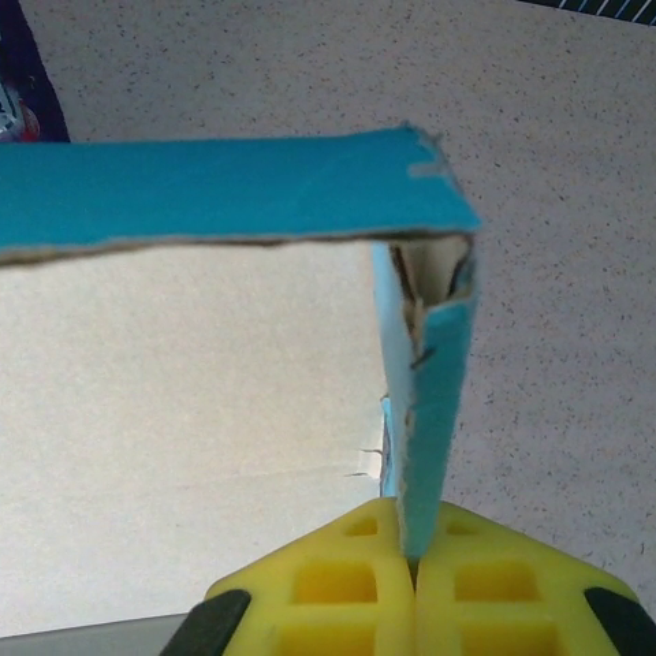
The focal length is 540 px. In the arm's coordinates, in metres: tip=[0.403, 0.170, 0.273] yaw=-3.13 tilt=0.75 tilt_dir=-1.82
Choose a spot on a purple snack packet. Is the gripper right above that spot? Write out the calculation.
Purple snack packet: pixel (12, 99)
Going straight down, the gripper lands at: (318, 493)
Gap right in the picture ≈ -0.196 m
Gap up in the picture ≈ 0.234 m
Picture right, in the arm's axes = (cos(yaw), sin(yaw)) = (cos(-3.13), sin(-3.13)) = (-1.000, -0.012)
Picture up, in the arm's axes = (-sin(yaw), cos(yaw)) = (0.012, -1.000)
Move = gap right × picture right + gap up × picture up = -0.196 × (-1.000, -0.012) + 0.234 × (0.012, -1.000) = (0.199, -0.232) m
New position = tip + move = (0.403, 0.170) + (0.199, -0.232) = (0.602, -0.062) m
Length of the move = √(0.199² + (-0.232)²) = 0.306 m
Lined up (within 0.02 m)? 0.306 ≥ 0.02, so no
